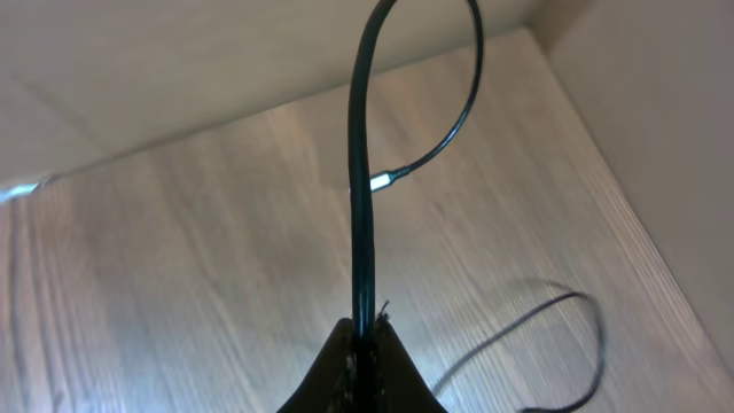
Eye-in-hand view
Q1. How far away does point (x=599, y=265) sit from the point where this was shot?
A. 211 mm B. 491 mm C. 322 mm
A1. B. 491 mm

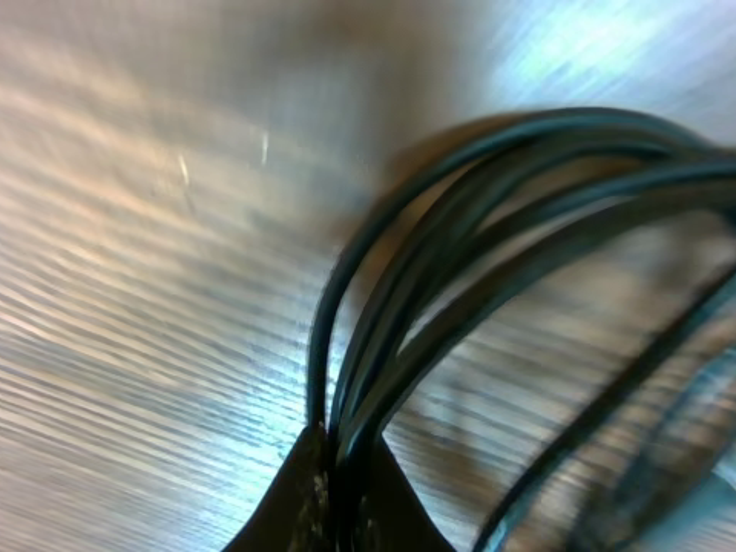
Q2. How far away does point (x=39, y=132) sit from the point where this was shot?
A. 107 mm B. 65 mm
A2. A. 107 mm

